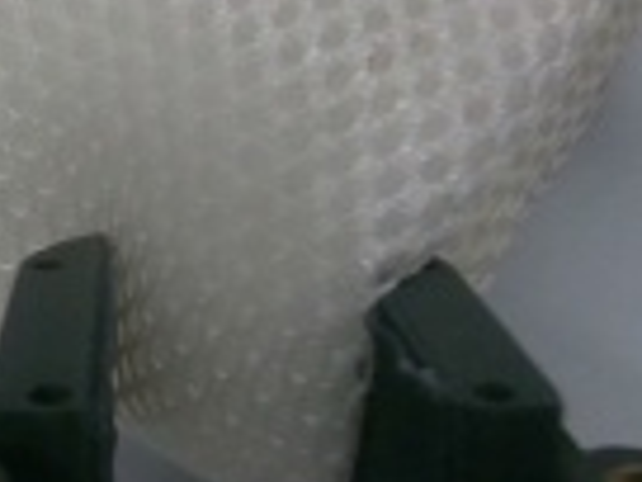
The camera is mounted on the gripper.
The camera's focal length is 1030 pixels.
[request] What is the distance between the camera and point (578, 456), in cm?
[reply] ~8cm
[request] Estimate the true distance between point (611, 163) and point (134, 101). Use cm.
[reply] ~8cm
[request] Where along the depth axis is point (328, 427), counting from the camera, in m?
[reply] ~0.10m
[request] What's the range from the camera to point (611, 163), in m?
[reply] ~0.16m
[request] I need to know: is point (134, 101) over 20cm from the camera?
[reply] No
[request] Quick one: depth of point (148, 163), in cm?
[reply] ~10cm
